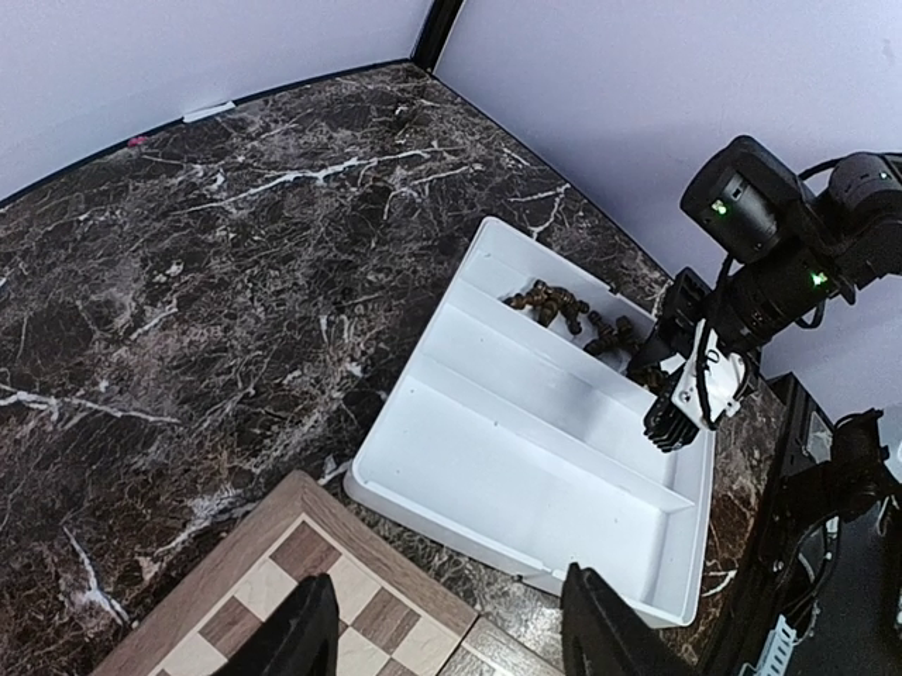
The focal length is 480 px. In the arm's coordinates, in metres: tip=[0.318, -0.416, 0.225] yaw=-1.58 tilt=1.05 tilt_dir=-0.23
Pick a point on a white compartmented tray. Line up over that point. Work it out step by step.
White compartmented tray: pixel (509, 451)
Where the gripper would land: (328, 611)
Offset right in the image ≈ 0.126 m
Offset up in the image ≈ 0.119 m
Image right, in the arm's axes = (cos(yaw), sin(yaw)) = (cos(-1.58), sin(-1.58)) = (-0.009, -1.000)
Image up, in the arm's axes = (-sin(yaw), cos(yaw)) = (1.000, -0.009)
Move = offset right × image right + offset up × image up = 0.126 × (-0.009, -1.000) + 0.119 × (1.000, -0.009) = (0.118, -0.127) m
Goal = tip + move = (0.318, -0.416) + (0.118, -0.127) = (0.436, -0.543) m
Length of the move = √(0.118² + (-0.127)²) = 0.173 m
Lined up before moving (within 0.02 m)? 0.173 ≥ 0.02, so no
